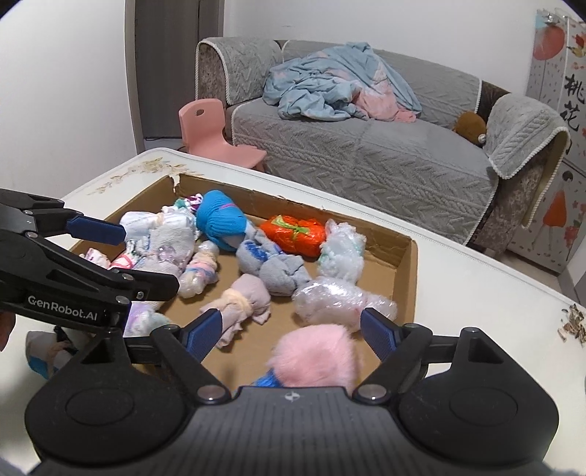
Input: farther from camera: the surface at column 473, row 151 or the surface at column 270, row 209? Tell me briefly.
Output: The farther one is the surface at column 473, row 151.
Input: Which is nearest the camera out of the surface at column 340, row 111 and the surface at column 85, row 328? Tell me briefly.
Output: I'd say the surface at column 85, row 328.
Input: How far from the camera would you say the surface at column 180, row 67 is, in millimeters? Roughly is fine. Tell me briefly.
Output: About 1595mm from the camera.
